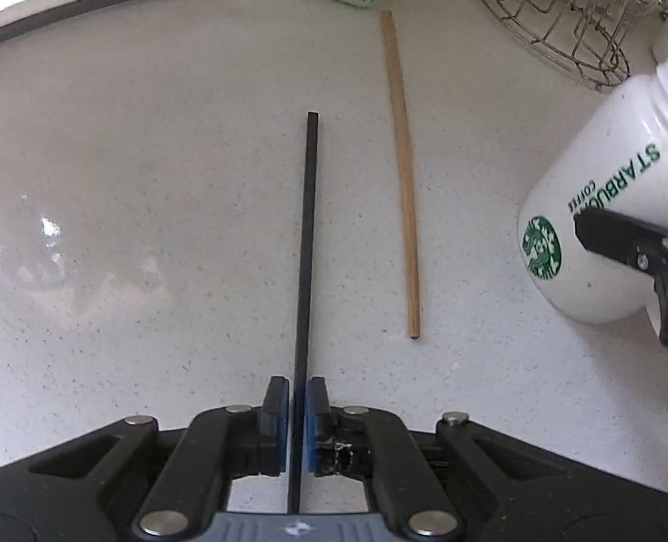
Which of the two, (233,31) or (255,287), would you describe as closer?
(255,287)

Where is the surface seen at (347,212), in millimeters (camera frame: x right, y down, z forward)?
(6, -28, 221)

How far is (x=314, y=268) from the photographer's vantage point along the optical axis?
0.205m

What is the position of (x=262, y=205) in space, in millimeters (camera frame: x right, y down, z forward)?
(-34, -32, 214)

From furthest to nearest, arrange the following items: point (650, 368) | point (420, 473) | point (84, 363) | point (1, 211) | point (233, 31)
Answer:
point (233, 31)
point (650, 368)
point (1, 211)
point (84, 363)
point (420, 473)

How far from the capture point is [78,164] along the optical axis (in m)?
0.207

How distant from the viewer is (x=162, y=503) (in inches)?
2.42

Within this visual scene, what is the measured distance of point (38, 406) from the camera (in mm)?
154

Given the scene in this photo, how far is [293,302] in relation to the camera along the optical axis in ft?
0.642

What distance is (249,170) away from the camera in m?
0.222

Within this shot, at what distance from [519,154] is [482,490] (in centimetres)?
24.2

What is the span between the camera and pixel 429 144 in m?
0.253

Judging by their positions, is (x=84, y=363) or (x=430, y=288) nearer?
(x=84, y=363)

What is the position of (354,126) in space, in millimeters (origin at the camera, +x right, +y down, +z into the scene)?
(12, -81, 248)

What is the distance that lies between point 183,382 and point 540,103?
299 mm

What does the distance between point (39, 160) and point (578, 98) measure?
383mm

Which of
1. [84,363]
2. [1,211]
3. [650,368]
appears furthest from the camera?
[650,368]

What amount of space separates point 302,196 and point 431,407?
4.55 inches

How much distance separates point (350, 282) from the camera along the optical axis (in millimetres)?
205

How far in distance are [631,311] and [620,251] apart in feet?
0.174

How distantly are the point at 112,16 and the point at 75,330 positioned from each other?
23.8 cm

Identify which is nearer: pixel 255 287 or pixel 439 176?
pixel 255 287

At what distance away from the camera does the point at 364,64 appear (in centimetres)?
27.5
